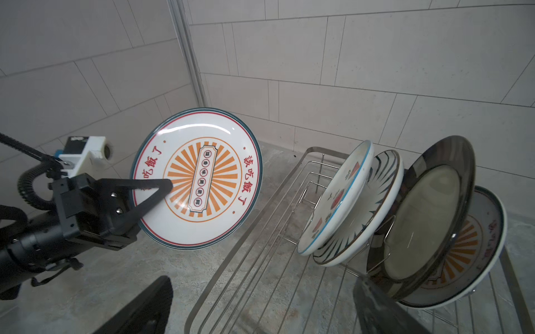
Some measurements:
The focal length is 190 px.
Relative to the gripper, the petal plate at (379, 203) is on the right.
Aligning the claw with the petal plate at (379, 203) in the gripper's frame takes 5.6 in to the right and 1.2 in down.
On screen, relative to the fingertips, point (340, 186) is higher.
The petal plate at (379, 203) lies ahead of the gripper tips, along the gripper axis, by 4.6 in.
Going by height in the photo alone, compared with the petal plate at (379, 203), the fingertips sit lower.
